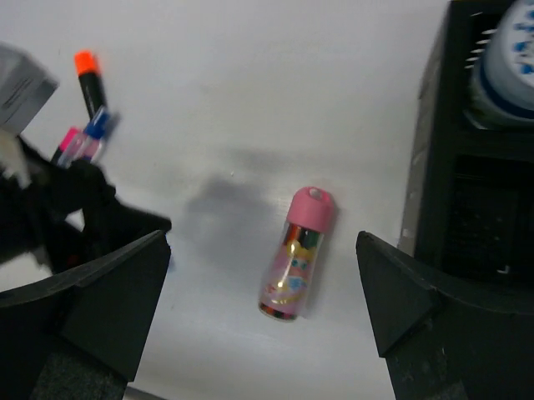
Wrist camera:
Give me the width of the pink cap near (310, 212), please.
40 mm
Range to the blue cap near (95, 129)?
422 mm
